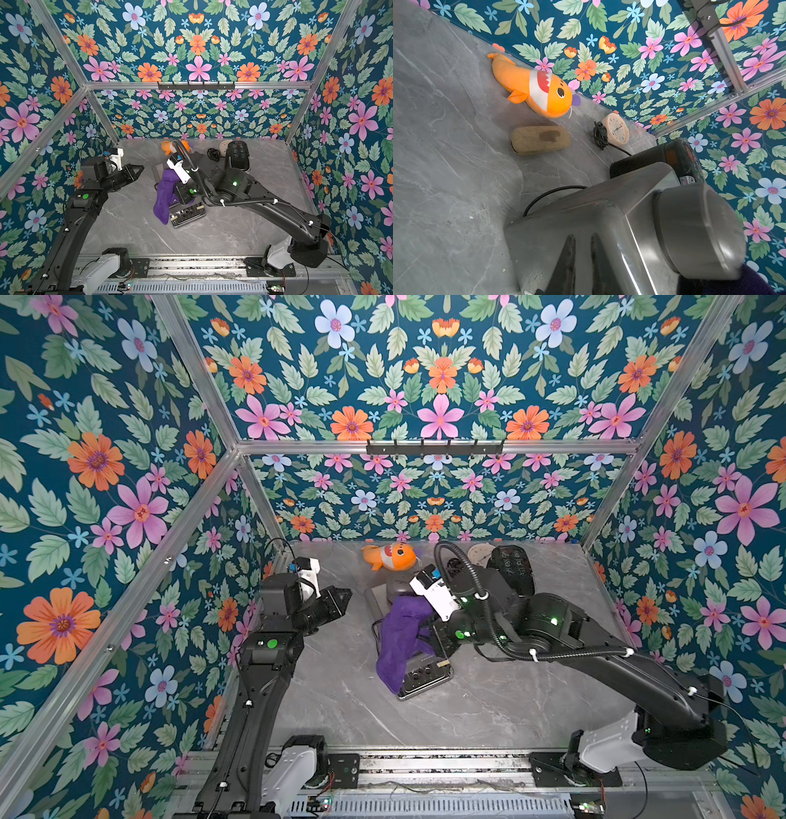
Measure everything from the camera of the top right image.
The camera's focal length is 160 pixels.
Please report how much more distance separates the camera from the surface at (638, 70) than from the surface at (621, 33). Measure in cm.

11.8 centimeters.

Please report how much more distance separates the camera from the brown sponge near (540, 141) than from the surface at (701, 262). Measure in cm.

26.1 centimeters.

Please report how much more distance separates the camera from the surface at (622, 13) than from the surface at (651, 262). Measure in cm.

29.9 centimeters.

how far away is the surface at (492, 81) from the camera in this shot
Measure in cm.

40.1 centimeters.

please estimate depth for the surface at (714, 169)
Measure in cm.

75.8 centimeters.

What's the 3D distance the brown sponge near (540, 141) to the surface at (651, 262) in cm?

32.1 centimeters.

